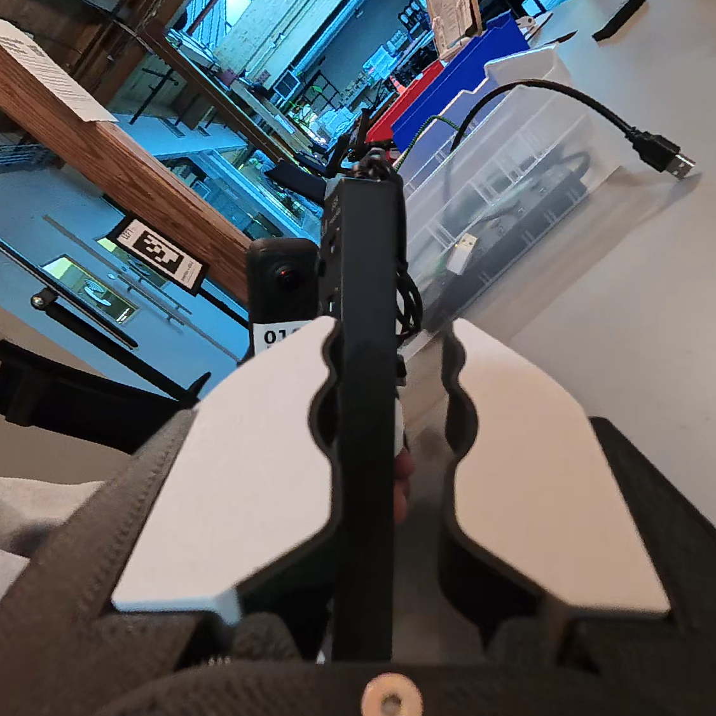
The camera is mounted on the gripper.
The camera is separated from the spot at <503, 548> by 2.7 in.
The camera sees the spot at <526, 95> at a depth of 13.6 in.
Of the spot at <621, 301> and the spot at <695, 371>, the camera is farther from the spot at <621, 301>.
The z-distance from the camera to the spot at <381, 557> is 6.9 in.
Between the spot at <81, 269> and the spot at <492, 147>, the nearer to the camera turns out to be the spot at <492, 147>.
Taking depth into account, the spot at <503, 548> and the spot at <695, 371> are 7.5 in apart.
